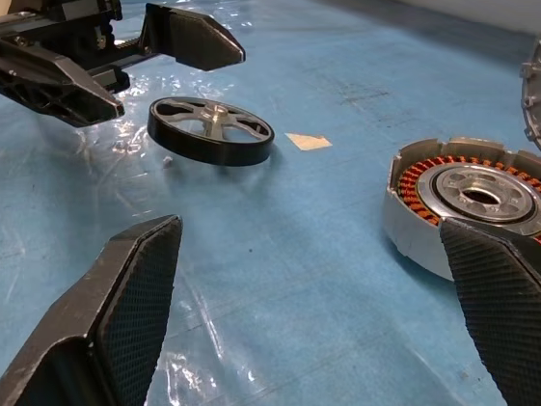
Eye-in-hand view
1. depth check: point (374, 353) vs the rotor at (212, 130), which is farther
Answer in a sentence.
Between point (374, 353) and the rotor at (212, 130), the greater distance from the camera belongs to the rotor at (212, 130).
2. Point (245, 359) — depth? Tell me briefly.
The depth at point (245, 359) is 0.16 meters.
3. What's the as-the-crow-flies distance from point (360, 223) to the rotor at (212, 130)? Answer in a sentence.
distance from point (360, 223) to the rotor at (212, 130) is roughly 0.12 meters
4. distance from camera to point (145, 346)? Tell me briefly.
The depth at point (145, 346) is 0.08 meters.
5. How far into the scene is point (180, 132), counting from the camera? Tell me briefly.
The distance from the camera to point (180, 132) is 0.24 meters.
